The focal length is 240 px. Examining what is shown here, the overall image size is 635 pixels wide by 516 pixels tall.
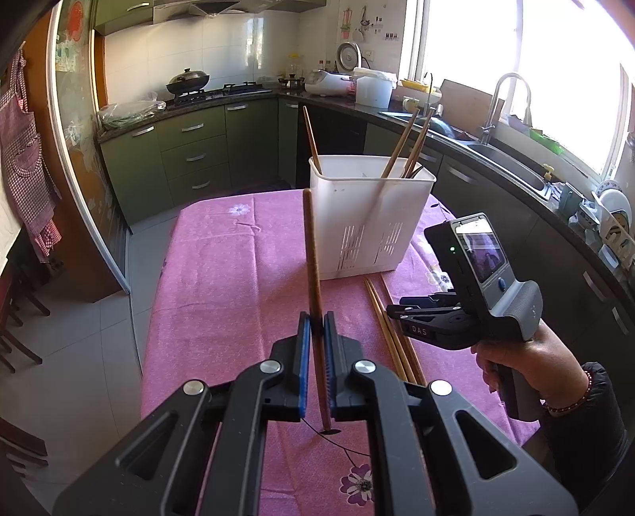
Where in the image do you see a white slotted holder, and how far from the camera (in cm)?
(369, 222), 27.2 cm

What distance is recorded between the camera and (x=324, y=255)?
0.980ft

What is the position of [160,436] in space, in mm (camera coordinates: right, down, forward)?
(-43, 49, 44)

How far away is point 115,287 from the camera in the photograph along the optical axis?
1048 millimetres

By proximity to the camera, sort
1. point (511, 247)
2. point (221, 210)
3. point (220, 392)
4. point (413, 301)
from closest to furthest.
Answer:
point (220, 392), point (413, 301), point (221, 210), point (511, 247)

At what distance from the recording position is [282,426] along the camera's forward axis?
198 mm

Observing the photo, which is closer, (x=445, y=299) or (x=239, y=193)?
(x=445, y=299)

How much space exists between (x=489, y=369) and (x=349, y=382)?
0.189m

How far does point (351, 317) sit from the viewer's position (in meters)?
0.297

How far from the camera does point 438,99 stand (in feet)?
3.406

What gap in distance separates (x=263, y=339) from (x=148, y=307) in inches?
45.30

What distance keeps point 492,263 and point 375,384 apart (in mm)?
172

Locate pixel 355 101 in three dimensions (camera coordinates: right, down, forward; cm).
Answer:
(22.7, -90.8, 117.6)

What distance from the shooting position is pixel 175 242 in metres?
0.377

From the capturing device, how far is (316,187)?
0.786 ft

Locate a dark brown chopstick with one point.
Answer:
(311, 254)

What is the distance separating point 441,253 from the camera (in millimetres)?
178

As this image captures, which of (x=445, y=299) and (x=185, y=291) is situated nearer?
(x=445, y=299)

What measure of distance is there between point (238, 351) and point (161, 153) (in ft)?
5.117
